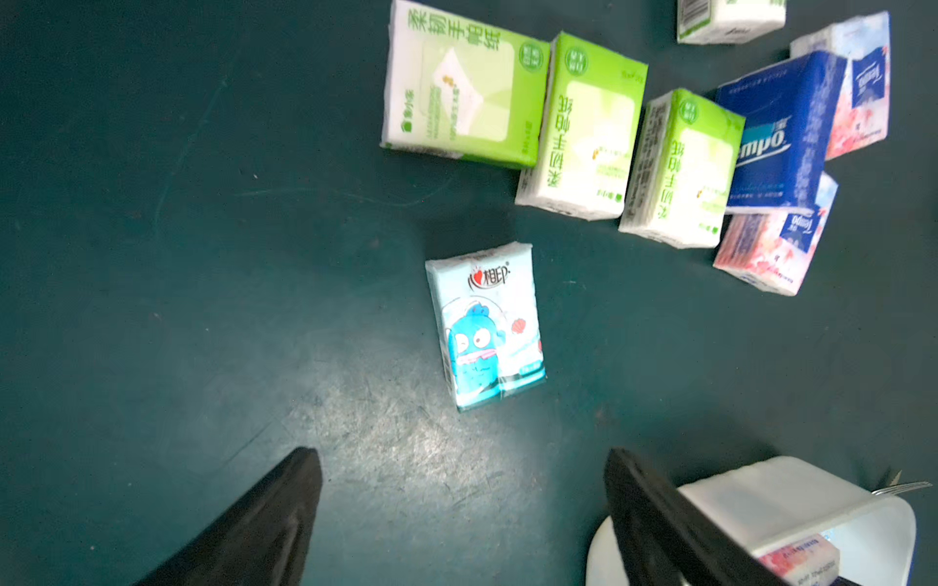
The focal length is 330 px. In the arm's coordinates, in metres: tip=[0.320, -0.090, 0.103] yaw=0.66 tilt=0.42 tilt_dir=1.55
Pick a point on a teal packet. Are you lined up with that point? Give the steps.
Teal packet: at (484, 325)
Going straight down, the gripper lands at: (420, 356)
Error right in the picture ≈ 0.028 m
Error up in the picture ≈ 0.023 m
Picture right, in the arm's axes = (cos(yaw), sin(yaw)) = (cos(0.66), sin(0.66)) = (0.790, 0.613)
Picture up, in the arm's axes = (-sin(yaw), cos(yaw)) = (-0.613, 0.790)
Move = error right * picture right + error up * picture up = 0.028 * (0.790, 0.613) + 0.023 * (-0.613, 0.790) = (0.008, 0.035) m
Target = tip + move = (0.320, -0.090) + (0.008, 0.035) = (0.328, -0.055) m
Length of the move = sqrt(0.008^2 + 0.035^2) = 0.036 m
Lined up (within 0.02 m)? 0.036 >= 0.02, so no
